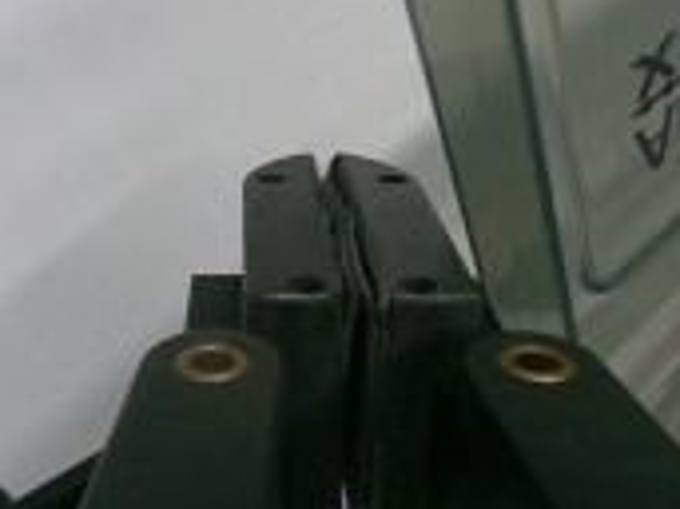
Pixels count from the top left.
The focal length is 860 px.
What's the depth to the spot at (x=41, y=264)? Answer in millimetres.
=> 129 millimetres
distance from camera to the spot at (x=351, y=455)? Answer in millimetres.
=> 90 millimetres
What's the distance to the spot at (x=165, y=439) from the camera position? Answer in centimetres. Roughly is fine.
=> 7 centimetres
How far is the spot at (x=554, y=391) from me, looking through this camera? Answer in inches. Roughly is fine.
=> 3 inches
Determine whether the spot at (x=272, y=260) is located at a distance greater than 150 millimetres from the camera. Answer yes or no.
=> No
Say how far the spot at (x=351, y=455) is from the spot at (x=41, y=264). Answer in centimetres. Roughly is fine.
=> 6 centimetres
